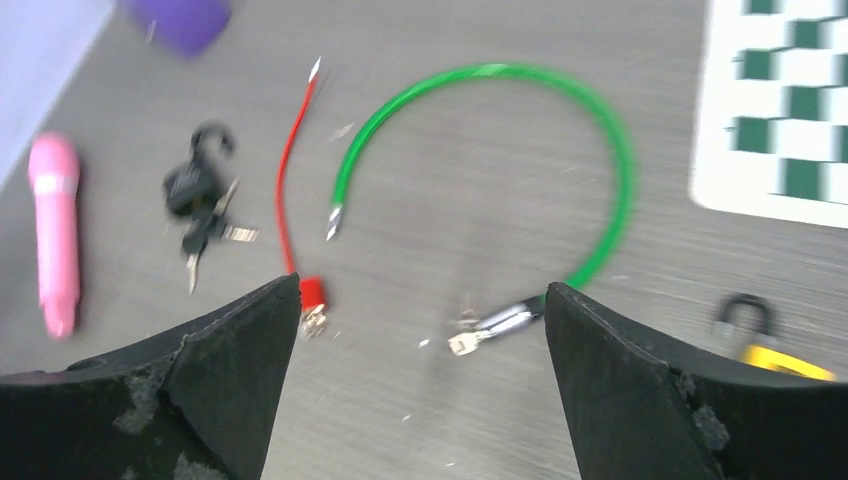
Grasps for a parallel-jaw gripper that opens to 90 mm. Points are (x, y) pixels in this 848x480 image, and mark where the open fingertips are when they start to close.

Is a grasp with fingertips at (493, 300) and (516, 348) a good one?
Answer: Yes

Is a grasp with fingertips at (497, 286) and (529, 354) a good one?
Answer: Yes

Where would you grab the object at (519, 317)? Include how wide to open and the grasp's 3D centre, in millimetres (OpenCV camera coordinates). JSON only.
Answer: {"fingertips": [[495, 303], [517, 343]], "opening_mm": 37, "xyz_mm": [67, 68, 360]}

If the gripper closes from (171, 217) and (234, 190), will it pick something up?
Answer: Yes

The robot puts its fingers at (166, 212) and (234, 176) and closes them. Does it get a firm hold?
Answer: Yes

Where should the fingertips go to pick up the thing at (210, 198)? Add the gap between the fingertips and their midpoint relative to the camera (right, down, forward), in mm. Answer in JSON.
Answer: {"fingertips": [[170, 223], [237, 190]], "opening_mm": 82, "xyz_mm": [-238, -37, 459]}

